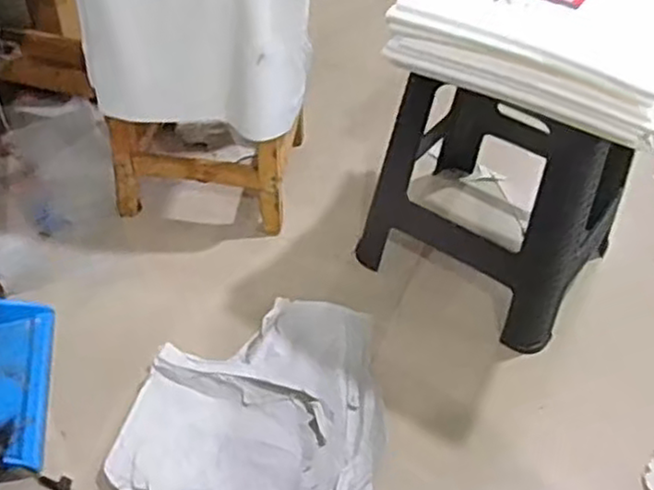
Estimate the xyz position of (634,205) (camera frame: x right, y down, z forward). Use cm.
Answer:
(59.7, -7.7, 139.8)

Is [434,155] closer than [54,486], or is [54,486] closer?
[54,486]

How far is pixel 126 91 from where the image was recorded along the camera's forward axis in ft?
3.751

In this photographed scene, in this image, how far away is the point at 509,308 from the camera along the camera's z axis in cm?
114.5

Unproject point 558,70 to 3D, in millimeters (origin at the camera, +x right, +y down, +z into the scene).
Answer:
(275, -207, 852)

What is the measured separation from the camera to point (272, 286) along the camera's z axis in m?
1.238

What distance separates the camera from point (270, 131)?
1.154 meters

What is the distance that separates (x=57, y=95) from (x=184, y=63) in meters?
0.477

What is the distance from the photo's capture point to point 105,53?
3.601 ft

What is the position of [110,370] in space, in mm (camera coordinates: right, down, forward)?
(-337, 195, 1110)

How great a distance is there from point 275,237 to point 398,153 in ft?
0.982

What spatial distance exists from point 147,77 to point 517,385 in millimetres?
750

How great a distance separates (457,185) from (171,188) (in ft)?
1.856

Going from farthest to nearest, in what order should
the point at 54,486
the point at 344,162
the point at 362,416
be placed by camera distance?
1. the point at 344,162
2. the point at 362,416
3. the point at 54,486

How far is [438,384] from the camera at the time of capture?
1099 mm

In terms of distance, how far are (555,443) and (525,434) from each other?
4.4 cm

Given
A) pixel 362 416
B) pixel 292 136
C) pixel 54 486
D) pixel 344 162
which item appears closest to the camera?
pixel 54 486

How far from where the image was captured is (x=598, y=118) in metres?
0.852

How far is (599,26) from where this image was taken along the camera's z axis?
3.027 feet

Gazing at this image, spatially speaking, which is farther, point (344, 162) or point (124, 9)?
point (344, 162)

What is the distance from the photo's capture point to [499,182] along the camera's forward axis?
142.6 cm

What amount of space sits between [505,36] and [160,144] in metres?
0.743

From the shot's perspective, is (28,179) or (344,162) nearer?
(28,179)
